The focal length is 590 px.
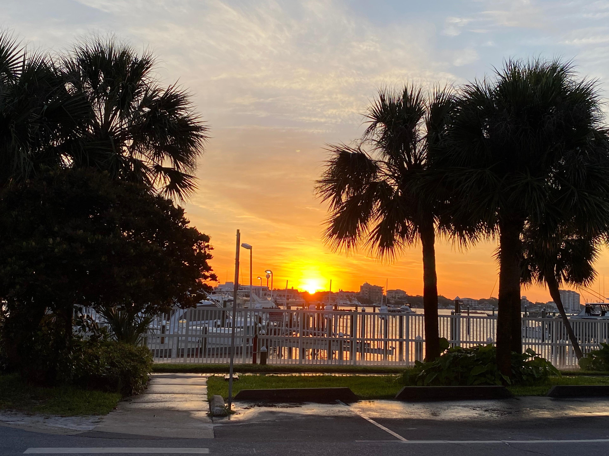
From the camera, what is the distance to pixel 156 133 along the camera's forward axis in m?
12.4

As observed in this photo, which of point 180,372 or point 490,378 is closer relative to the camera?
point 490,378

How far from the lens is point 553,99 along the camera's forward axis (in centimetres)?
1182

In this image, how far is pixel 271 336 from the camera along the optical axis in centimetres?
1659

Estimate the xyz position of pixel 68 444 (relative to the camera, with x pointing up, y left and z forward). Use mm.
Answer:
(-2482, 2704, 6734)

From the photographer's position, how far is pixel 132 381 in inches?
412

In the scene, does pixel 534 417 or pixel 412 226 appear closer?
pixel 534 417

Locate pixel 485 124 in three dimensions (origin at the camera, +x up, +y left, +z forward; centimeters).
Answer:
(215, -375, 1218)

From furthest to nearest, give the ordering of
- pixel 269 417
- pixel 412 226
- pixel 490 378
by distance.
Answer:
pixel 412 226, pixel 490 378, pixel 269 417

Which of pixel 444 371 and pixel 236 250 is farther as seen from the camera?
pixel 444 371

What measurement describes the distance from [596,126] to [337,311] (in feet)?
27.1

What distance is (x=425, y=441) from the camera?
7.39 metres

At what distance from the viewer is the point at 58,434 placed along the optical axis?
7.24m

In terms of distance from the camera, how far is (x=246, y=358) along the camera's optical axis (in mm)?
16547

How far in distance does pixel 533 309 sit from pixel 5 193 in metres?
67.3

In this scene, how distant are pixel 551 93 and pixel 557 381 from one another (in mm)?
6399

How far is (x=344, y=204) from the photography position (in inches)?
545

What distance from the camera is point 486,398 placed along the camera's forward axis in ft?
36.7

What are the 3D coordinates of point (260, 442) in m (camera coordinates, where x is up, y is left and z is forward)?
(-2.61, 0.54, 7.13)

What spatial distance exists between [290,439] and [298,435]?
29cm

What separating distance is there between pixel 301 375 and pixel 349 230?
3.57 metres

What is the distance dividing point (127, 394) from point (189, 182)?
5183 mm

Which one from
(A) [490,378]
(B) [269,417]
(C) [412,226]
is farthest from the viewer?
(C) [412,226]
